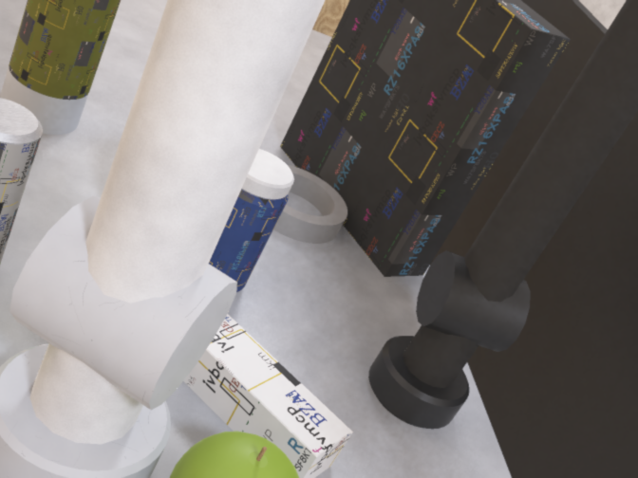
<question>Which is more close to camera, the spot at pixel [138, 413] or the box near [418, 115]?</question>
<answer>Looks like the spot at pixel [138, 413].</answer>
<question>What is the depth value of the spot at pixel [371, 10]?</question>
<answer>93.5 centimetres or so.</answer>
<question>Which is farther away in this picture, the spot at pixel [33, 190] or the spot at pixel [278, 1]?</question>
<answer>The spot at pixel [33, 190], it's more distant.</answer>
<question>Identify whichever of the spot at pixel [197, 185] and the spot at pixel [253, 329] lies farther from the camera.</question>
<answer>The spot at pixel [253, 329] is further away.</answer>
<question>Depth reading at the spot at pixel [9, 293]?</question>
<answer>Roughly 67.1 centimetres.</answer>
<question>For the log: distance between the box near [418, 115] and the spot at pixel [138, 413]?</question>
<answer>About 44.7 centimetres apart.</answer>
